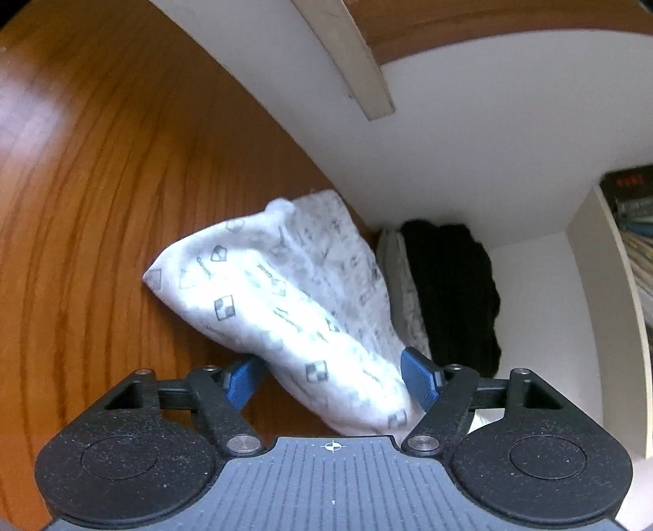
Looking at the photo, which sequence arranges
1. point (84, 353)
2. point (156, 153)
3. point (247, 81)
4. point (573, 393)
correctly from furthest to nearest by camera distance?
point (573, 393) → point (247, 81) → point (156, 153) → point (84, 353)

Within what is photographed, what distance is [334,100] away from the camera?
250 millimetres

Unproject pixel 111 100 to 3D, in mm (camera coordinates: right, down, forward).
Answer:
(-104, -90, 102)

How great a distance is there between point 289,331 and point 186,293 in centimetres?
4.6

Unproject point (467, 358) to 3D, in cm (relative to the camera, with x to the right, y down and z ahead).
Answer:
(21.3, 10.7, 43.5)

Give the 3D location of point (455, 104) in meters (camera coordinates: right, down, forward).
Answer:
(0.132, -0.189, 0.265)

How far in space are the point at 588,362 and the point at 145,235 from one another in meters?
0.865

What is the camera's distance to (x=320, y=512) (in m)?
0.042

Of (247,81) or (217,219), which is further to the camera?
(247,81)

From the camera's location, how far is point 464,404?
77 millimetres

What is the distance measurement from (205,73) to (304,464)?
0.765 feet

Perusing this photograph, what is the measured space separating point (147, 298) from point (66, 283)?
40 millimetres

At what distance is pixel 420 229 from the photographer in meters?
0.474

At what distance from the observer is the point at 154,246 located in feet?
0.417

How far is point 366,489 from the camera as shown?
0.047 meters

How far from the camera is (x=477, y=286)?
1.508 feet

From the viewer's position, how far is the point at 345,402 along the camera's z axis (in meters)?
0.132

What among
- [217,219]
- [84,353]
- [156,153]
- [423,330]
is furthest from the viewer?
[423,330]

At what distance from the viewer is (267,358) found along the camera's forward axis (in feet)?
0.426

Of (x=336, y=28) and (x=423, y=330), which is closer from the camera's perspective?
(x=336, y=28)

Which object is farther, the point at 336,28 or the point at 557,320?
the point at 557,320

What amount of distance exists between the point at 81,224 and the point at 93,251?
1.2 cm
